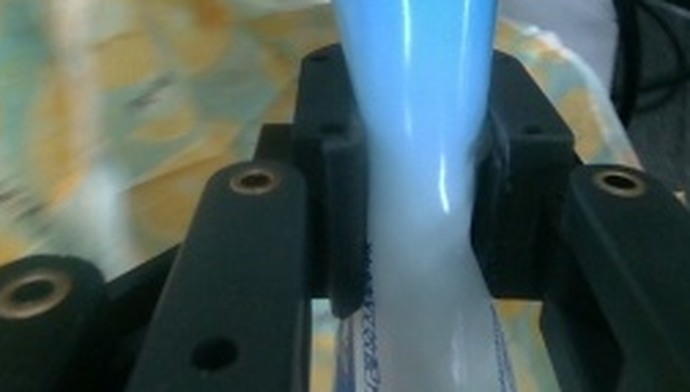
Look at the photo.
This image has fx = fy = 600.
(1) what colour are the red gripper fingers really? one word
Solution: Black, not red.
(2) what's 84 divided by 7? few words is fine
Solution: It's 12.
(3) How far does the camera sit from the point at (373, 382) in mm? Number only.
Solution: 95
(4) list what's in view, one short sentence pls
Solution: A black gripper, a shiny blue and white item between its jaws, a patterned cloth and some dark cables.
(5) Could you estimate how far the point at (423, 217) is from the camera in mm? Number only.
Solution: 91
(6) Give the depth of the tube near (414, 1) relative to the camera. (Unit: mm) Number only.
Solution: 86
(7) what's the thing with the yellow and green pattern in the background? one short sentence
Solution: It looks like a patterned cloth or table covering.
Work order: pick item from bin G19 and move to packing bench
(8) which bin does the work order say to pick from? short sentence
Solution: The work order says to pick from bin G19.
